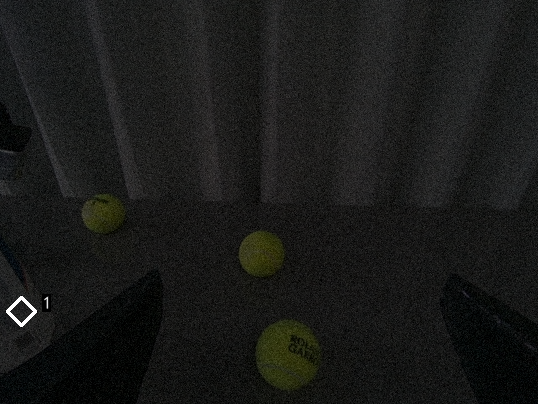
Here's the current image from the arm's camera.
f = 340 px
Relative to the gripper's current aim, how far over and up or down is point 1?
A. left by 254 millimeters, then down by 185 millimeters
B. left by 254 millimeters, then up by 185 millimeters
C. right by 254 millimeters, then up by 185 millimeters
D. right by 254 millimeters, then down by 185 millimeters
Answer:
A.
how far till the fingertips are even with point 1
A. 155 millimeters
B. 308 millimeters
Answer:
A.
